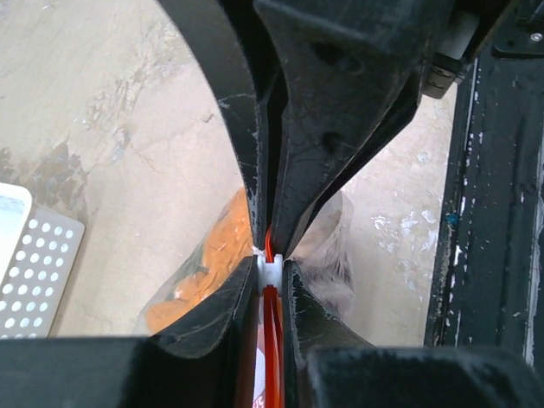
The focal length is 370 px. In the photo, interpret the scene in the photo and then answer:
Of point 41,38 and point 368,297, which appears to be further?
point 41,38

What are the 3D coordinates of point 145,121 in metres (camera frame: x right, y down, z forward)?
(-0.147, -0.096, 0.442)

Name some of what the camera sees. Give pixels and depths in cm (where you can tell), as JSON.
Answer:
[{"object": "orange-red zipper", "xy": [268, 341]}, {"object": "black rail", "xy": [516, 211], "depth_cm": 31.3}]

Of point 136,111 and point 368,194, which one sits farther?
point 136,111

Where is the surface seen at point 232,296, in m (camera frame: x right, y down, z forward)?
(-0.011, 0.025, 0.101)

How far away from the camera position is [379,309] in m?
0.325

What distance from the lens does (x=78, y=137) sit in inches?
18.10

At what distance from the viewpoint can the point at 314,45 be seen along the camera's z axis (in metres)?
0.057

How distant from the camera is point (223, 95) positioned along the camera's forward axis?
0.089 m

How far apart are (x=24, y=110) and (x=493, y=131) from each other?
55.2cm

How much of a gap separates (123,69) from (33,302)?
0.287 metres

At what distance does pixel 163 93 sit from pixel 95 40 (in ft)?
0.476

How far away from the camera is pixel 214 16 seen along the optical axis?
0.213ft

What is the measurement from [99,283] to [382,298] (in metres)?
0.286

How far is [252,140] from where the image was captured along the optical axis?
0.100 metres

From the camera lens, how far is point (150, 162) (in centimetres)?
42.4

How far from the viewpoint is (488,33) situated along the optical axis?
0.265 ft
